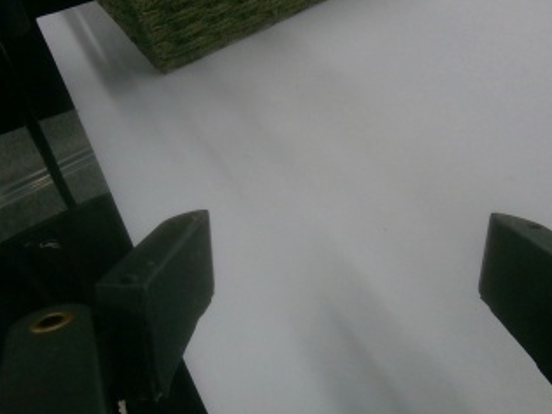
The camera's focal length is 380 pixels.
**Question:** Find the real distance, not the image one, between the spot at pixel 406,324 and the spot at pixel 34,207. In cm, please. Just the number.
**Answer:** 136.4

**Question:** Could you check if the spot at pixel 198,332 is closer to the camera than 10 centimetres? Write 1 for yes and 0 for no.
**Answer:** 0

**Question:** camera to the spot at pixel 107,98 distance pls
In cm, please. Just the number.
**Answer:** 32.2

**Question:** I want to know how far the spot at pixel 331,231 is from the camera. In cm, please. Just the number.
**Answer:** 20.4

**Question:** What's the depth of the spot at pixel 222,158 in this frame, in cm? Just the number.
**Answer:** 25.4

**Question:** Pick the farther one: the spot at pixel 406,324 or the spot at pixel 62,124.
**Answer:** spot at pixel 62,124

